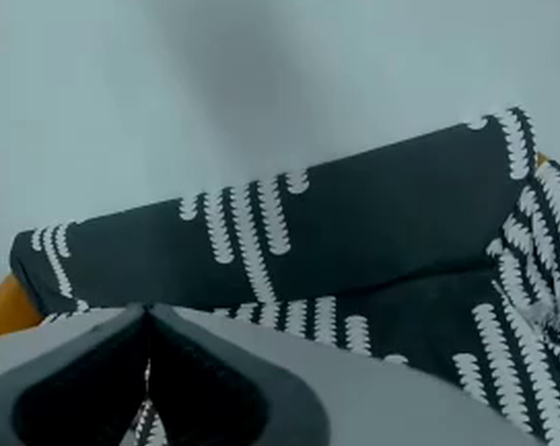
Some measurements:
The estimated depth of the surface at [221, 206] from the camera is 73.5 centimeters.
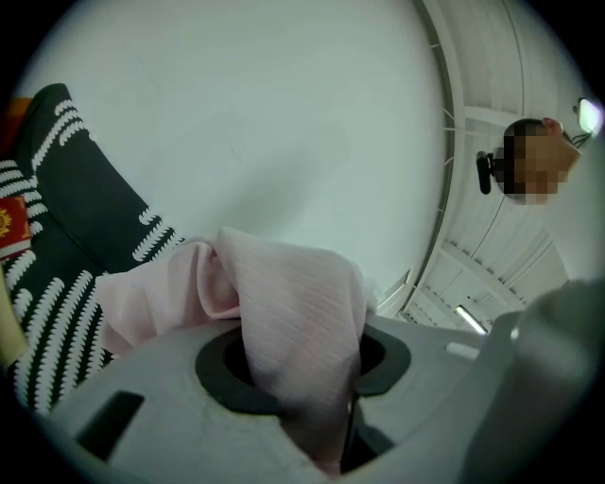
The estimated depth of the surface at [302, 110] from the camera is 43.6 centimeters.
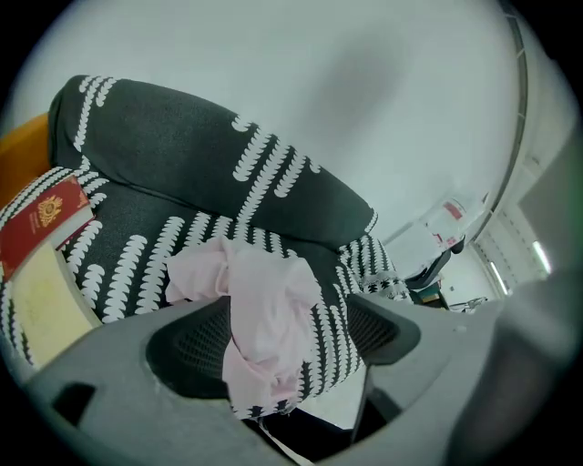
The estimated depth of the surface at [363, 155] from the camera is 47.6 centimeters.
